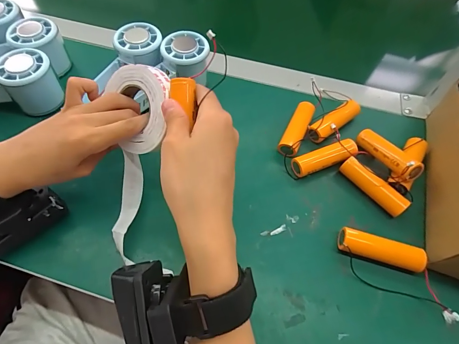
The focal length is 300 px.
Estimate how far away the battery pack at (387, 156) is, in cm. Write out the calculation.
Edge pixels: (355, 138), (419, 176)
Real size ≈ 7.9 cm
Size in pixels = √((419 - 355)² + (176 - 138)²) = 74 px
Depth = focal length × real size / size in pixels = 300 × 7.9 / 74 = 32.0 cm
